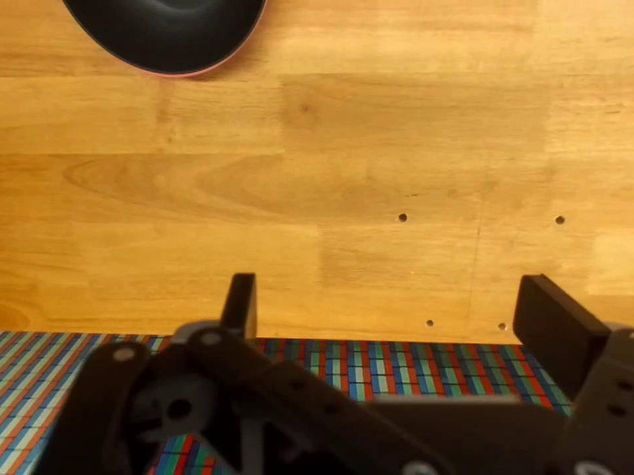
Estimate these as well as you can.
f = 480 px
Checking: how far is the spot at (x=97, y=110) from the spot at (x=434, y=213)?
a) 14.2 inches
b) 9.9 inches

a) 14.2 inches

is the spot at (x=316, y=128) closer than 15 inches to the camera
a) No
b) Yes

a) No

Please report the distance between the lens and the spot at (x=115, y=63).
a) 18.3 inches
b) 35.5 inches

a) 18.3 inches

What's the camera's distance to the spot at (x=359, y=191)?
a) 10.1 inches
b) 19.9 inches
c) 5.2 inches
d) 39.0 inches

b) 19.9 inches

